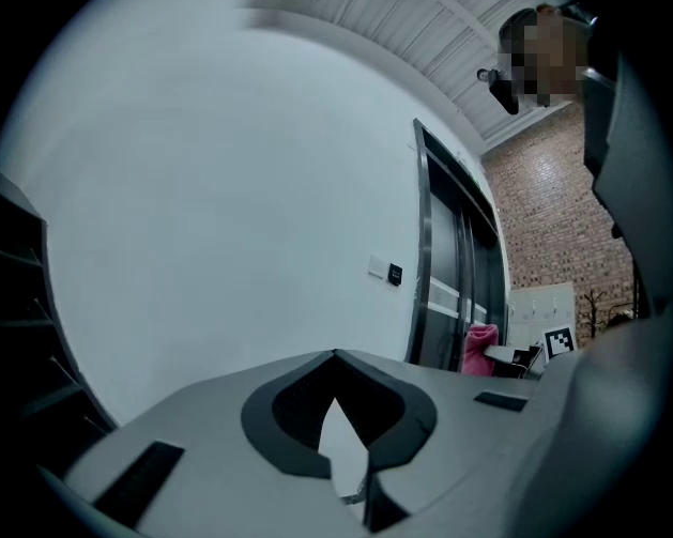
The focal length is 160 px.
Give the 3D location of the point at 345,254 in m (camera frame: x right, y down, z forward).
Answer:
(0.034, -0.060, 0.649)

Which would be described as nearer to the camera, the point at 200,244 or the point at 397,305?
the point at 200,244

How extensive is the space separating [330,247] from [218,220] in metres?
0.413

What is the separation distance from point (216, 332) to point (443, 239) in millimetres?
1684

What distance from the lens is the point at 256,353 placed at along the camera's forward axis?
0.455 m

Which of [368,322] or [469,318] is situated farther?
[469,318]

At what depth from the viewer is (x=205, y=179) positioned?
0.455 m

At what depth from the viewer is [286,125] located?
2.076 ft

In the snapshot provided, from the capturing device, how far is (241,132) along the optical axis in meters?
0.531

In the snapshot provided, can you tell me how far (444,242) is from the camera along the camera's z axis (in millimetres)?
1315

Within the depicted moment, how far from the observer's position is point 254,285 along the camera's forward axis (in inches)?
19.31

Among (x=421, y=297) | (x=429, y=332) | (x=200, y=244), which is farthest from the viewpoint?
(x=429, y=332)

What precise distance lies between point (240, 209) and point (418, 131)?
181.9cm

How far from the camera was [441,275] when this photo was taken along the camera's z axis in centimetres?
119.8

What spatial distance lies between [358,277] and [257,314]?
40.2 centimetres

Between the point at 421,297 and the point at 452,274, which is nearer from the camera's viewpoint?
the point at 421,297

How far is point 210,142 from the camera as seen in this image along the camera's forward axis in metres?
0.466

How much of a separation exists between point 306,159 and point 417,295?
2.746ft

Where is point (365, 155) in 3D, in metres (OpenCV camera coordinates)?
(0.169, -0.662, 0.823)

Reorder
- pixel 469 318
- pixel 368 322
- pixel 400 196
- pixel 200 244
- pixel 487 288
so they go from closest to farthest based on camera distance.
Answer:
pixel 200 244
pixel 368 322
pixel 400 196
pixel 469 318
pixel 487 288

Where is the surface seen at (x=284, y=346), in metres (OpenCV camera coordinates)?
(-0.172, 0.254, 0.494)

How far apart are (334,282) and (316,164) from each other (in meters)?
0.546

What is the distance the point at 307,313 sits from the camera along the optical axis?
1.791 feet
